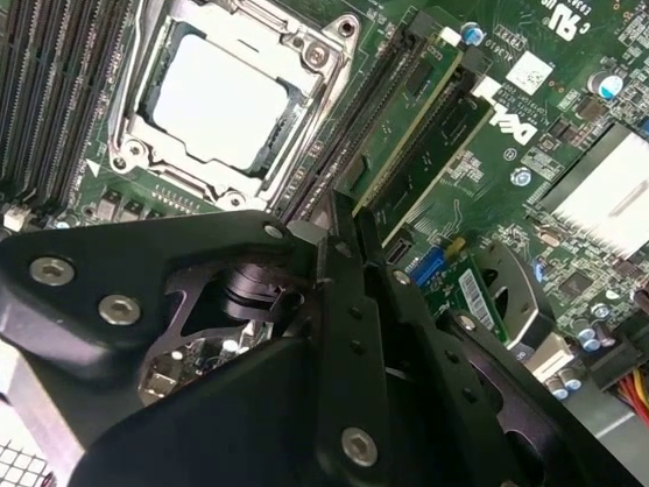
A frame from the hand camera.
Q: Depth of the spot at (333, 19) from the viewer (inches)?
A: 6.5 in.
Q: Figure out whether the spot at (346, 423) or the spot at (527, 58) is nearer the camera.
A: The spot at (346, 423).
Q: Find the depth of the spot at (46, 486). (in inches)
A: 7.6 in.
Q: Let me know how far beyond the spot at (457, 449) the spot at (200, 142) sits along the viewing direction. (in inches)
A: 4.4 in.
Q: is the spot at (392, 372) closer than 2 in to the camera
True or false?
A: False.
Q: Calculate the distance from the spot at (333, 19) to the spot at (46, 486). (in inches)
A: 8.8 in.
